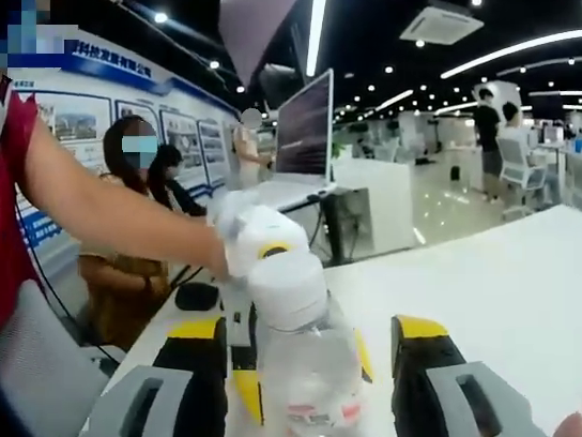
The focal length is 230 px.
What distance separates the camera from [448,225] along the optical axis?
214.3cm

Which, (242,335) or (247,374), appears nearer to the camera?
(247,374)

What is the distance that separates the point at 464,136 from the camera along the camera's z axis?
12.028ft

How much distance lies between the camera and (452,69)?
10.067ft

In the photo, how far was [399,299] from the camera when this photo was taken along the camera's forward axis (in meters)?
0.286

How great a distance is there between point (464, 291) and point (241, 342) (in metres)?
0.306

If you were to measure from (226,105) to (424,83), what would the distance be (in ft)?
14.949

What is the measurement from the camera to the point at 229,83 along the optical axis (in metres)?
3.755

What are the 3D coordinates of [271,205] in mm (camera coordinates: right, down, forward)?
(-36, -24, 410)

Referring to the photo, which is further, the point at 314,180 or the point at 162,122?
the point at 162,122

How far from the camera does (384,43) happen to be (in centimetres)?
264.4

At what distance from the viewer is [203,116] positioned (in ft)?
10.783

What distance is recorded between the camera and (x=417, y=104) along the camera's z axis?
4.129 meters

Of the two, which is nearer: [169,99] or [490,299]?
[490,299]

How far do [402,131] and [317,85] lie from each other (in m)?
4.942

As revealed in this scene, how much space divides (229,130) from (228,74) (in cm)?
130.2

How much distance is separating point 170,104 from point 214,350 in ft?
10.217

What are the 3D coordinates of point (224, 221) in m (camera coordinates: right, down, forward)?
(-0.057, 0.002, 0.187)

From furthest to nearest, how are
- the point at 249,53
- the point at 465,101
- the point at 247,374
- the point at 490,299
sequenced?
the point at 465,101 → the point at 249,53 → the point at 490,299 → the point at 247,374

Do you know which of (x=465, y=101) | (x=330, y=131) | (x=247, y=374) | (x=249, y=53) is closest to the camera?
(x=247, y=374)

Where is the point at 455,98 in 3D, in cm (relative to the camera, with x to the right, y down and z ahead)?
(384.0, -291.1, 377.5)

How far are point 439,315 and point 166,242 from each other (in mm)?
374

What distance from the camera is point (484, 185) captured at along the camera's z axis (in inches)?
100.31
